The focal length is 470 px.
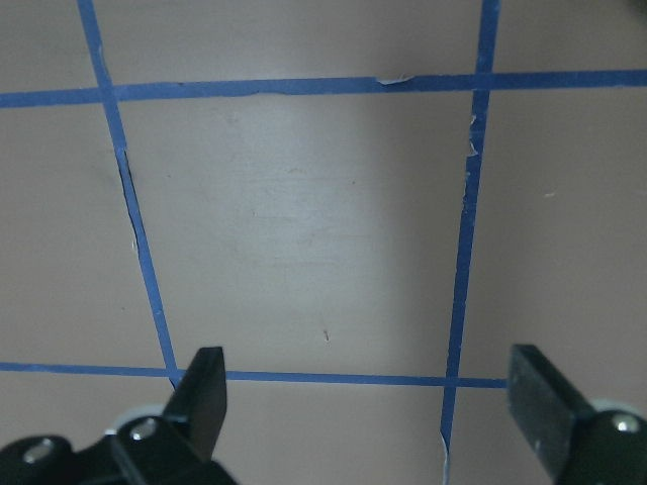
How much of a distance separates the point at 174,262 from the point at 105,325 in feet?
0.311

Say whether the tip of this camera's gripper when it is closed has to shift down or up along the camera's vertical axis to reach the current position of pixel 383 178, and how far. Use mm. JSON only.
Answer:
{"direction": "up", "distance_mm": 81}

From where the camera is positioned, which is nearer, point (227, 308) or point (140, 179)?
point (140, 179)

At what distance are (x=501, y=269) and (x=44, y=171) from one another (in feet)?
1.095

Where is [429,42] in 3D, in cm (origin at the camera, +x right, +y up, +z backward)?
(5.7, 11.6, -27.8)

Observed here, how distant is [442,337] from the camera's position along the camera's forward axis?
1.214ft

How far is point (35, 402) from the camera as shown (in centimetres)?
44.4

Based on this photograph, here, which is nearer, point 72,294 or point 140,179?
point 140,179

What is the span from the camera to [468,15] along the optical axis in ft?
0.884

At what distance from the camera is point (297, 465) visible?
0.451m

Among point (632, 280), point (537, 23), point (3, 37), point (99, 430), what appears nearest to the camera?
point (537, 23)

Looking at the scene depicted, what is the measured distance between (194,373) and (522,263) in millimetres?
273

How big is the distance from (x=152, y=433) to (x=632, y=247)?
0.335 meters

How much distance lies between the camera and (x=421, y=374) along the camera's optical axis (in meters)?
0.388

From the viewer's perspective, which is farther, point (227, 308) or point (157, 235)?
point (227, 308)

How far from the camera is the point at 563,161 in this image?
302 millimetres

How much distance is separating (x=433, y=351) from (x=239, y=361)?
0.527 ft

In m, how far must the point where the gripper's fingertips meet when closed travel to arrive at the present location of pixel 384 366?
0.239

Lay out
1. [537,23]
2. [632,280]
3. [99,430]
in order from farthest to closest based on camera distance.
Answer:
[99,430], [632,280], [537,23]

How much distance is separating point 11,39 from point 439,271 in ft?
1.053

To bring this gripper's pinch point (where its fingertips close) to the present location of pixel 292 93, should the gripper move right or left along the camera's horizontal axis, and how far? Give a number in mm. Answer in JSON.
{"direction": "left", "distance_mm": 36}

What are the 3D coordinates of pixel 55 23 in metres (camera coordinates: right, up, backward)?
(-0.170, 0.134, -0.290)

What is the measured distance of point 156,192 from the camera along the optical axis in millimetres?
335

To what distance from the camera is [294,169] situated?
31.8cm

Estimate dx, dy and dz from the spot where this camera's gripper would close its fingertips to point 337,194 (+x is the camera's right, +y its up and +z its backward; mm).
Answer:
(-8, 70, -164)

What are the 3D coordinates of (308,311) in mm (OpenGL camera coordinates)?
(-18, -55, -369)

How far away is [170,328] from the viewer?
0.389 m
